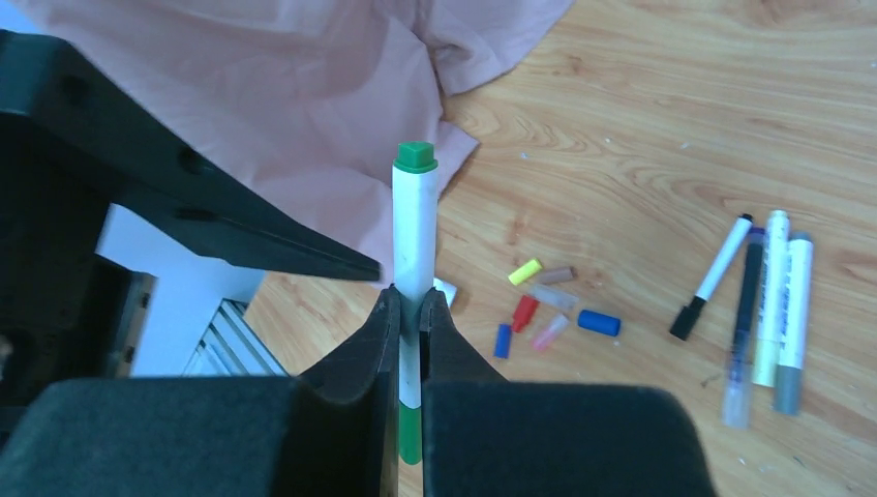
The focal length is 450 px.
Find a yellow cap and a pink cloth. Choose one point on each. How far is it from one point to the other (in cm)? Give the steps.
Yellow cap: pixel (531, 268), depth ≈ 40.6 cm
Pink cloth: pixel (291, 83), depth ≈ 44.5 cm
Difference in the image plane ≈ 29.6 cm
Depth difference = 44.5 - 40.6 = 3.9 cm
Total distance = √(difference in the image plane² + depth difference²) = √(29.6² + 3.9²) = 29.9 cm
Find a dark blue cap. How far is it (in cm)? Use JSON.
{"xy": [595, 321], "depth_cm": 35.8}
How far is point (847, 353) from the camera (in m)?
0.279
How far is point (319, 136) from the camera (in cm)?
49.0
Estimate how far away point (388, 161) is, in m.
0.533
